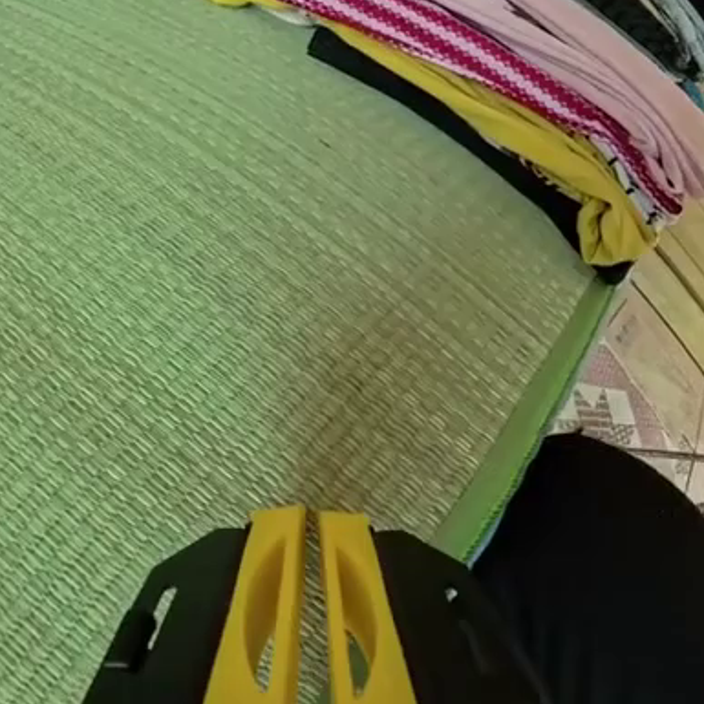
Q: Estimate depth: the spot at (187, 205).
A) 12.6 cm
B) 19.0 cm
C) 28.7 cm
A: C
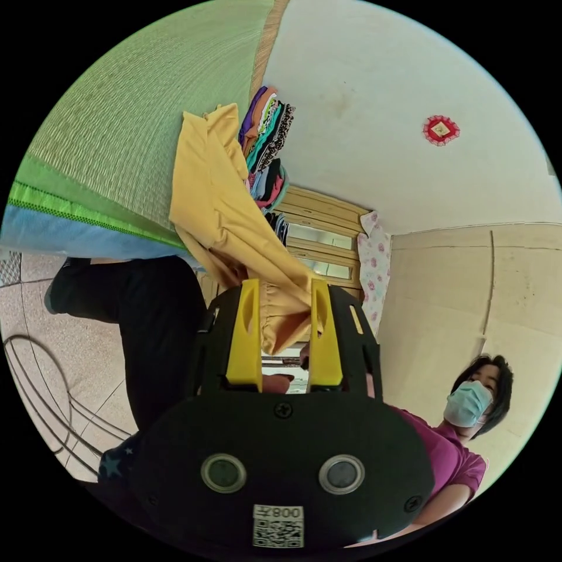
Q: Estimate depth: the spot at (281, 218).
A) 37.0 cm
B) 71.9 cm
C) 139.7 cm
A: C
